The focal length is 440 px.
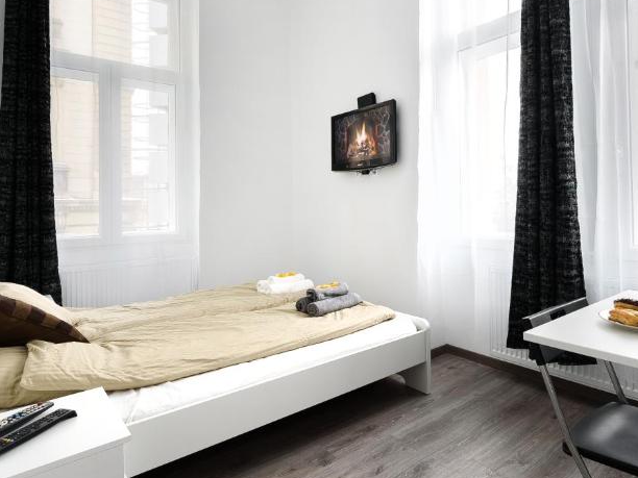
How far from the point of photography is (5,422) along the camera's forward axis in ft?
4.27

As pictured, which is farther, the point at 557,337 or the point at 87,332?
the point at 87,332

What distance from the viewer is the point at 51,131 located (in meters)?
3.27

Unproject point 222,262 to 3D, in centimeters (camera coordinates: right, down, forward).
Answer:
(-85, 20, 418)

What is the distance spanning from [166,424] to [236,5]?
3740mm

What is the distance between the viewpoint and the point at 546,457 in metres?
1.88

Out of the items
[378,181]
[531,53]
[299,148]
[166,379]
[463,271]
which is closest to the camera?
[166,379]

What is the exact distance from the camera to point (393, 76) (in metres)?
3.33

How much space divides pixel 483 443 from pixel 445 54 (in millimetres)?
2365

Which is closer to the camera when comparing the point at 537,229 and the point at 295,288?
the point at 537,229

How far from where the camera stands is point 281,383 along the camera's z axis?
6.47ft

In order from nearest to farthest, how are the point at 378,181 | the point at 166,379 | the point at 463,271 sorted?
the point at 166,379
the point at 463,271
the point at 378,181

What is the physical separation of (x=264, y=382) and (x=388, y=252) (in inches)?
73.2

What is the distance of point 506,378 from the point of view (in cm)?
266

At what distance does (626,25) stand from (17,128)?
12.3ft

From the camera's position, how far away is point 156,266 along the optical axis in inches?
149

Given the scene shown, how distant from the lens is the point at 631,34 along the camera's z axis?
197 centimetres

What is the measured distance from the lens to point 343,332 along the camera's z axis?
2312 millimetres

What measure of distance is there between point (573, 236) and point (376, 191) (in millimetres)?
1706

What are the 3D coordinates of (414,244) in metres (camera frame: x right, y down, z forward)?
(0.75, 0.03, 3.30)

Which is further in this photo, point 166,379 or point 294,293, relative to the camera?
point 294,293

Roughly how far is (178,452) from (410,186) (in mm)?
2293

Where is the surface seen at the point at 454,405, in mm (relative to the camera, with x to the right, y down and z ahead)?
(745, 894, 2383)
